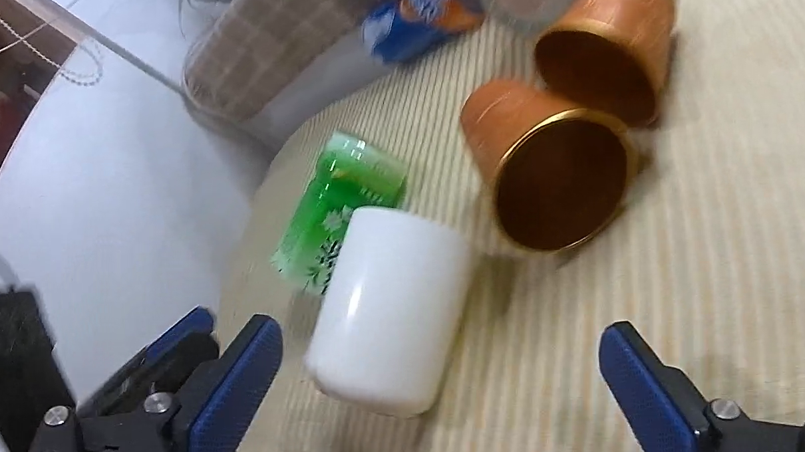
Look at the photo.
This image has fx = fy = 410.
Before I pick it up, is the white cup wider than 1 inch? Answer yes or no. Yes.
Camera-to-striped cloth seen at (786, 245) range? ~4.9 inches.
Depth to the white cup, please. ~7.3 inches.
